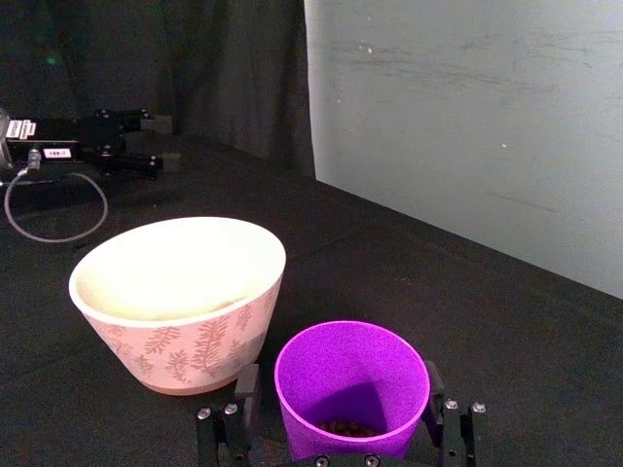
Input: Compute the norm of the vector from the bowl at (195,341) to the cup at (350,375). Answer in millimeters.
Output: 87 mm.
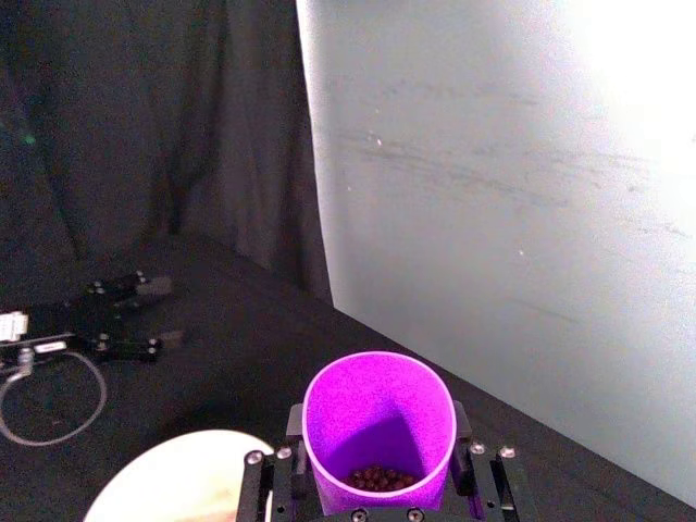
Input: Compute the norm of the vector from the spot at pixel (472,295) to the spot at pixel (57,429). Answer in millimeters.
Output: 660 mm.
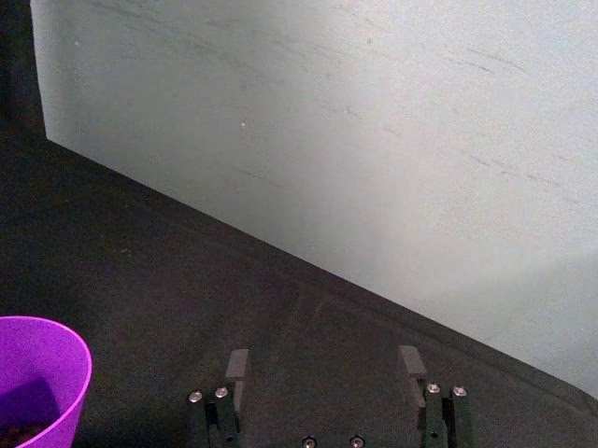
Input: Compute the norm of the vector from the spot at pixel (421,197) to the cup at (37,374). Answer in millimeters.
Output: 599 mm.
